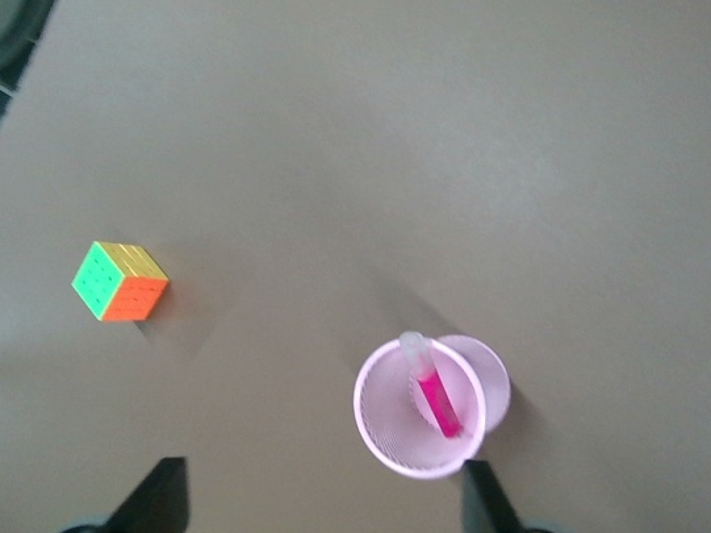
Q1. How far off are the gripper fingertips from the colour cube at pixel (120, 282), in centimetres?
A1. 41.6

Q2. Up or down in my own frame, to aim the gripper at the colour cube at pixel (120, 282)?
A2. up

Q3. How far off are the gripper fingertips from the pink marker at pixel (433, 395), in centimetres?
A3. 19.9

